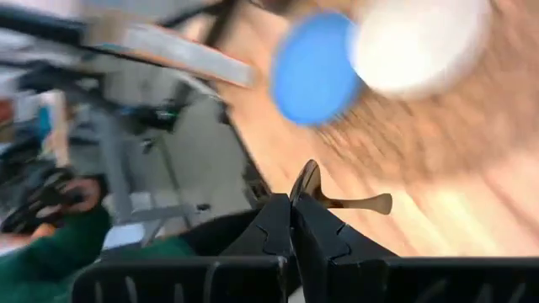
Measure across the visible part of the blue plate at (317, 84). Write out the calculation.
Physical size ≈ 18.4 cm
Edges: (307, 19), (322, 123)
Apparent size = √((322 - 307)² + (123 - 19)²) = 105 px
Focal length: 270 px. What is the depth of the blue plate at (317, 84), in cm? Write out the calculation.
Distance from the camera = focal length × physical size / apparent size = 270 × 18.4 / 105 = 47.3 cm
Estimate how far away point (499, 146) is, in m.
0.325
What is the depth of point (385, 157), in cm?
41.9
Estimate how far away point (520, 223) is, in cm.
31.5
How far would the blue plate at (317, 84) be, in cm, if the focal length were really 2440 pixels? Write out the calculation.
Distance from the camera = focal length × physical size / apparent size = 2440 × 18.4 / 105 = 427.6 cm
